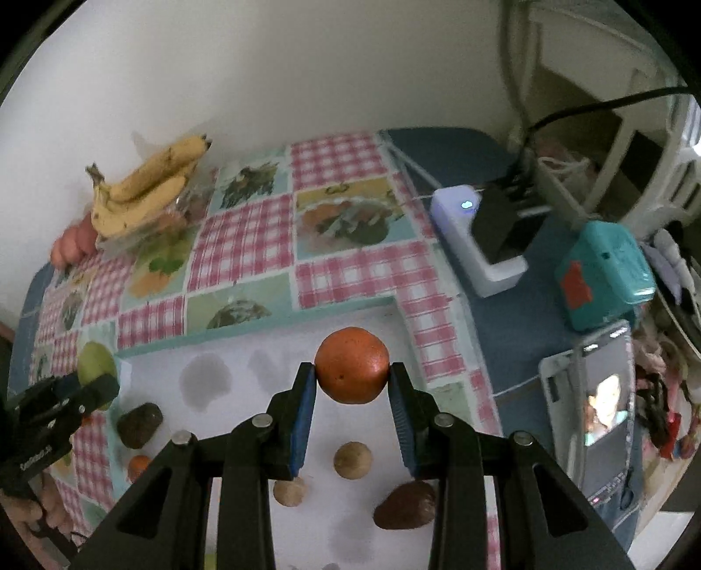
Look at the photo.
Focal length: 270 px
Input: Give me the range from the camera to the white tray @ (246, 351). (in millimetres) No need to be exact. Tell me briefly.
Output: The depth of the white tray @ (246, 351) is 218 millimetres.
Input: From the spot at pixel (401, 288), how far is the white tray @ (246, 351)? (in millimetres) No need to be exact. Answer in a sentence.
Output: Measured point to point, the spot at pixel (401, 288) and the white tray @ (246, 351) are 145 millimetres apart.
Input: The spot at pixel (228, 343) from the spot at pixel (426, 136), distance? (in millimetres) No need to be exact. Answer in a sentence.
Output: The distance of the spot at pixel (228, 343) from the spot at pixel (426, 136) is about 394 millimetres.
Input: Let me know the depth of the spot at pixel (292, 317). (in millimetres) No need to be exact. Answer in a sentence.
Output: The spot at pixel (292, 317) lies at roughly 200 millimetres from the camera.
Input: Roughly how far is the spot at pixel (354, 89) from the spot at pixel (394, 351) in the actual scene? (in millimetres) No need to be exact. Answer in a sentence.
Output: The actual distance between the spot at pixel (354, 89) and the spot at pixel (394, 351) is close to 364 millimetres.
